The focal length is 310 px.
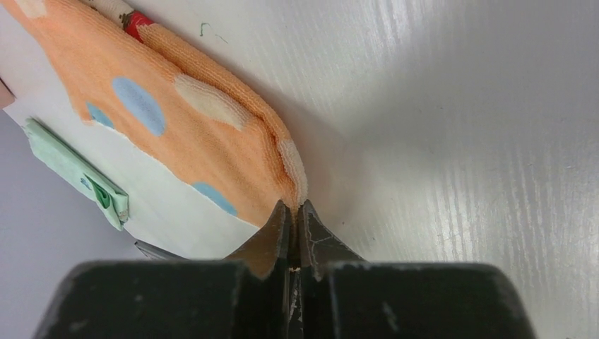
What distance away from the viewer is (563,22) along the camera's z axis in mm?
79

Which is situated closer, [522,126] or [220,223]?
[522,126]

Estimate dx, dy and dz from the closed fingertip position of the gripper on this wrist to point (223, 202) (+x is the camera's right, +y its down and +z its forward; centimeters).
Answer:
(-5.4, 0.7, 7.9)

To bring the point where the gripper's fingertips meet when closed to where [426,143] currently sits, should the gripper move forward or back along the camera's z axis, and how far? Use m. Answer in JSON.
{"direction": "back", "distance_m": 0.025}

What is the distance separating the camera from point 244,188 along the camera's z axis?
199 millimetres

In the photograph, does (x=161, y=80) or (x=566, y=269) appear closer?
(x=566, y=269)

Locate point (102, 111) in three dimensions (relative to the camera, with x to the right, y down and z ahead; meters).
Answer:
(-0.152, -0.046, 0.235)

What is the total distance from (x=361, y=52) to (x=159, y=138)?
0.518 ft

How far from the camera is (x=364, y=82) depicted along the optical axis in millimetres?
121

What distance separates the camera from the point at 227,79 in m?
0.15

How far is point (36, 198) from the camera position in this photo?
609 millimetres

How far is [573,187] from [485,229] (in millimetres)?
40

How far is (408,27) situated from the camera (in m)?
0.10

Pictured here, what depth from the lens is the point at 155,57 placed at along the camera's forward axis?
0.514 feet

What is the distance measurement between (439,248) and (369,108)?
9.0 centimetres

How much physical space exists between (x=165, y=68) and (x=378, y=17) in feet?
0.36

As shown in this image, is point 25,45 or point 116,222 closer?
point 25,45

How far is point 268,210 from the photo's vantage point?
7.84 inches

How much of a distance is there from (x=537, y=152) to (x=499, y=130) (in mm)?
15

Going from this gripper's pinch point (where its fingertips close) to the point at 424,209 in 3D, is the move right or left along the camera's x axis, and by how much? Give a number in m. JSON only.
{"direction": "right", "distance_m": 0.063}

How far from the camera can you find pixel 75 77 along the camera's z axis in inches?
8.53

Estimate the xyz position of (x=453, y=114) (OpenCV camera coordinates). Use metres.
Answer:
(0.056, -0.020, 0.110)

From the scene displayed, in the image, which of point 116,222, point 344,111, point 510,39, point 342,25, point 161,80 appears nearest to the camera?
point 510,39

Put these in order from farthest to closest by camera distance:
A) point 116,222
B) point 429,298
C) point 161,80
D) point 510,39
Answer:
point 116,222 → point 161,80 → point 510,39 → point 429,298

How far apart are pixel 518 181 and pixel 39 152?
0.65 m

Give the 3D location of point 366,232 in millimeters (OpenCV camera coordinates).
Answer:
(42, 38, 188)

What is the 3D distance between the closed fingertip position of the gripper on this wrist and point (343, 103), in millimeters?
53
